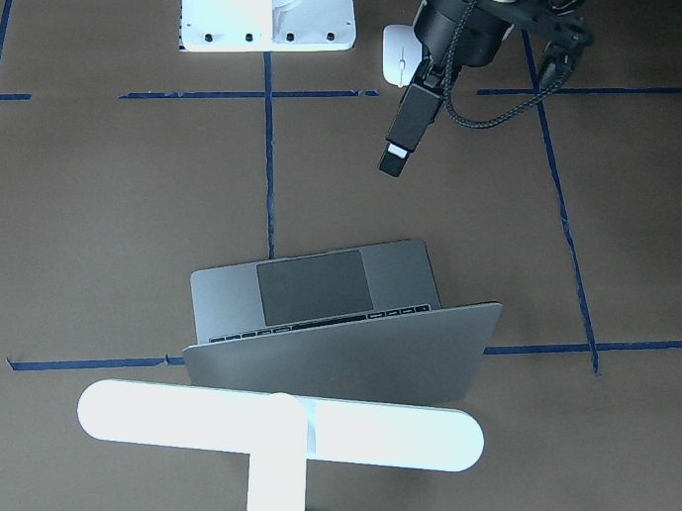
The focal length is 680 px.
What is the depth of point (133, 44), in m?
1.022
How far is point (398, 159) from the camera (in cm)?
60.4
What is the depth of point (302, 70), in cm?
101.6
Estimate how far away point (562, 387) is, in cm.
83.9
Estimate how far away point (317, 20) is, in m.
1.043
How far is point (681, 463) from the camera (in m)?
0.806
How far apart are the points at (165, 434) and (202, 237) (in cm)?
46.9
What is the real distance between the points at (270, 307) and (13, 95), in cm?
49.5
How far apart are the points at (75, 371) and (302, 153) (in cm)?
41.7
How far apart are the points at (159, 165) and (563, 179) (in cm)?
56.4
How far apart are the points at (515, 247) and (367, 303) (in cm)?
22.3
